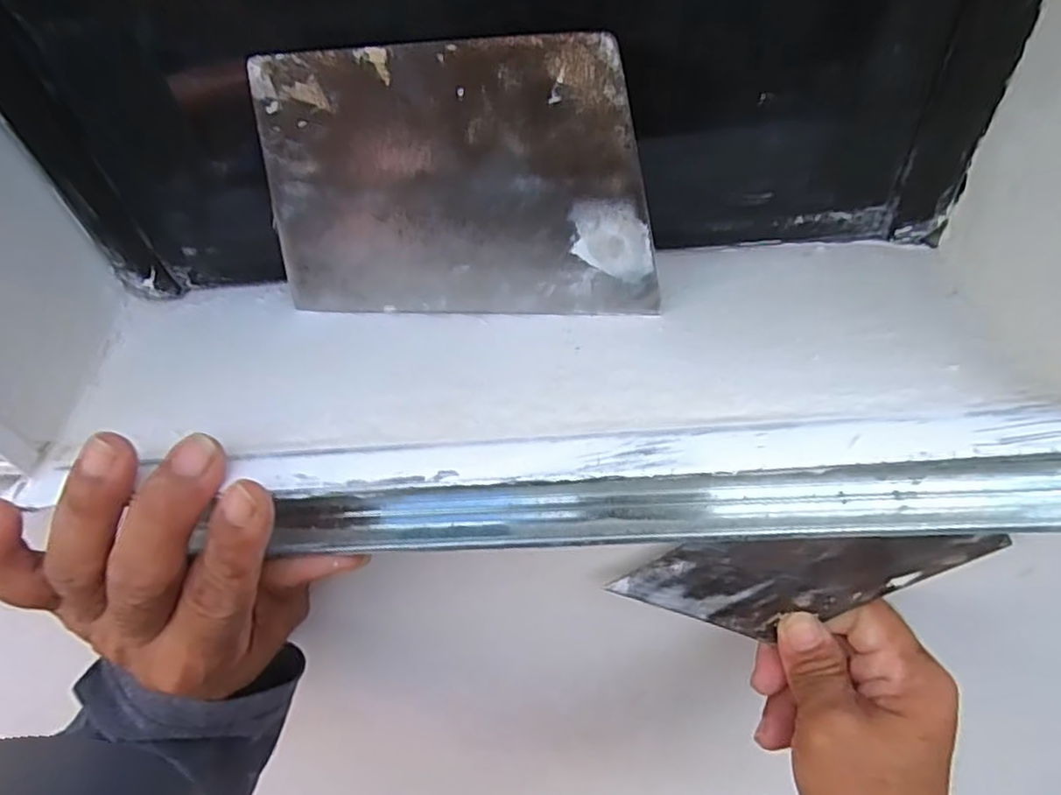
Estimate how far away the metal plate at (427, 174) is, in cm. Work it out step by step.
Endpoints: (266, 174), (641, 174)
Actual size ≈ 12.8 cm
Size in the image = 641 − 266 = 375 px
Focal length ≈ 630 px
Depth = focal length × actual size / size in the image = 630 × 12.8 / 375 = 21.5 cm
